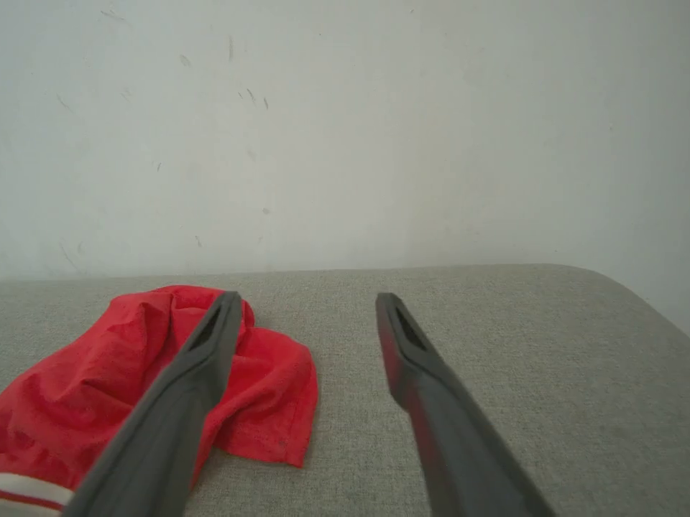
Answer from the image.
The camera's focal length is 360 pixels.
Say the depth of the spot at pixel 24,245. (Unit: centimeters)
Approx. 58.4 cm.
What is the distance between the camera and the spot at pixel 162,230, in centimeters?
Approx. 56.2 cm.
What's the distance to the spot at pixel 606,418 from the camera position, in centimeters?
Approx. 25.3 cm.
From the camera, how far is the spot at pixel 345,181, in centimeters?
Approx. 51.5 cm.
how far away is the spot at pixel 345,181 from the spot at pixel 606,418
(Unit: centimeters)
Approx. 38.6 cm.
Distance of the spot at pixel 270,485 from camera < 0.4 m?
Yes.
